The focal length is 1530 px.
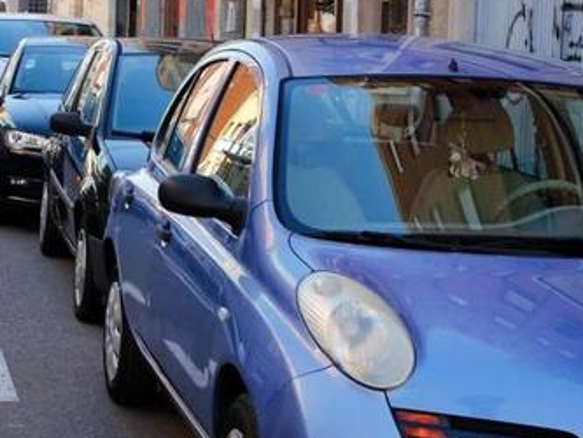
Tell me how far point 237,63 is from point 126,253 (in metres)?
1.02

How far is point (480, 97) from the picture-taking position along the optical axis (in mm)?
5338

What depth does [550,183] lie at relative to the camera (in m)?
5.10

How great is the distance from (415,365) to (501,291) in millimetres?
433

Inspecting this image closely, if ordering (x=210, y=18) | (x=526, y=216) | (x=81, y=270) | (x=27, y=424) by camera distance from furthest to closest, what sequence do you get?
(x=210, y=18)
(x=81, y=270)
(x=27, y=424)
(x=526, y=216)

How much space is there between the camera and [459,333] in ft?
13.1

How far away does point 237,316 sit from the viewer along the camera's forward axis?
448cm

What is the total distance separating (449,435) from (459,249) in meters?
0.90

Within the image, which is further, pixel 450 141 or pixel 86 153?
pixel 86 153

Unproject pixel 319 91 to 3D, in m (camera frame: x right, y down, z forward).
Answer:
(0.10, -0.44, 5.29)

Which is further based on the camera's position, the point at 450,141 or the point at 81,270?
the point at 81,270

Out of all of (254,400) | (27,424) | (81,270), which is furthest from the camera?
(81,270)

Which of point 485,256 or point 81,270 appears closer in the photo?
point 485,256

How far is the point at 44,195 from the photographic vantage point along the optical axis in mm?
10896

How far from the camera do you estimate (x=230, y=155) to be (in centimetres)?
541

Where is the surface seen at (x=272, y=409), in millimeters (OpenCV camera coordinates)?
(-51, 497, 4035)

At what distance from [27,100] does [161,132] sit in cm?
608

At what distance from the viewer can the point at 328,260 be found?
441 centimetres

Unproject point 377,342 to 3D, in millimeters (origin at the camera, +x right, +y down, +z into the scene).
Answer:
(219, 317, 3982)

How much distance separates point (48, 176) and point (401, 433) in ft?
23.4

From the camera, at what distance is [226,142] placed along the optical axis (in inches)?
218

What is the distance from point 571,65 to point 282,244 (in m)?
1.84

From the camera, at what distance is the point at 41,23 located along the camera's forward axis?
18.6 m
